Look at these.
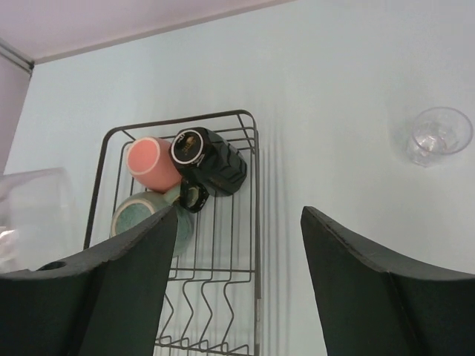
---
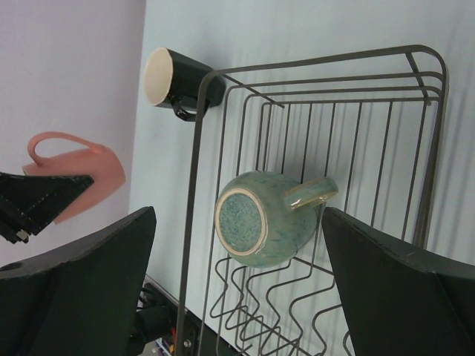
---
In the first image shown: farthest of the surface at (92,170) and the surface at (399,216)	The surface at (92,170)
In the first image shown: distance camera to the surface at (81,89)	68.1cm
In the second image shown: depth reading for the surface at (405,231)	28.7cm
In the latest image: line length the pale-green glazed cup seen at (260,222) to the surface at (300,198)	4.5cm
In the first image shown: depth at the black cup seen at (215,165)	37.7cm
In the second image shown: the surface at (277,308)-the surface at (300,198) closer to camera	The surface at (300,198)
